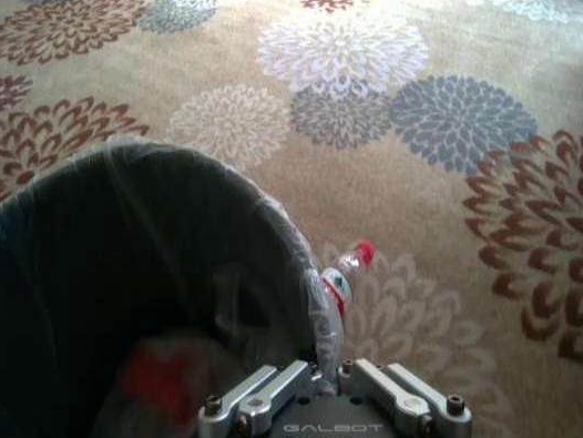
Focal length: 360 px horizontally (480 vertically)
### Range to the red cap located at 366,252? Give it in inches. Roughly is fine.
25 inches from the camera.

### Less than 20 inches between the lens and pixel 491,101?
no

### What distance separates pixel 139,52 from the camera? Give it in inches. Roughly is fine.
That's 49 inches.

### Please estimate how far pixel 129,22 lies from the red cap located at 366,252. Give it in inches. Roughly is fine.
Best guess: 48 inches.

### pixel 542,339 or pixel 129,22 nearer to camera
Pixel 542,339 sits closer.

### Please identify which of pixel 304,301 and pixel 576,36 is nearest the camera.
Pixel 304,301 is nearer.

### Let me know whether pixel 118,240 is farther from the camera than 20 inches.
no

